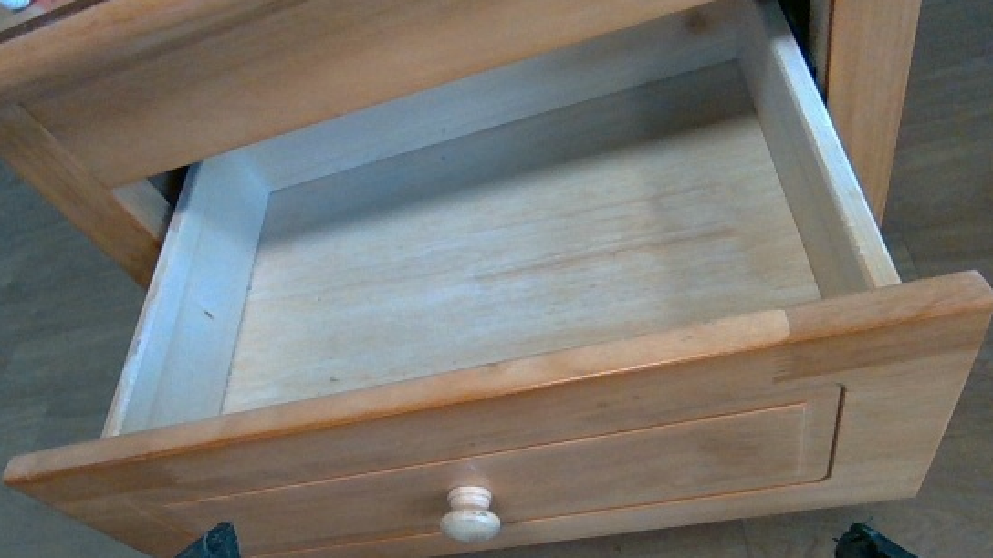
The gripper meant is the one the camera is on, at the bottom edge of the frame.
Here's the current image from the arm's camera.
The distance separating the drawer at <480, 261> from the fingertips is 13.6 inches.
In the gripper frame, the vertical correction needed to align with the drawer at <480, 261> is 3.4 inches down.
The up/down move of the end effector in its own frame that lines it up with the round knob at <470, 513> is 4.9 inches down.
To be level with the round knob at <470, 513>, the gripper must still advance 6.0 inches.
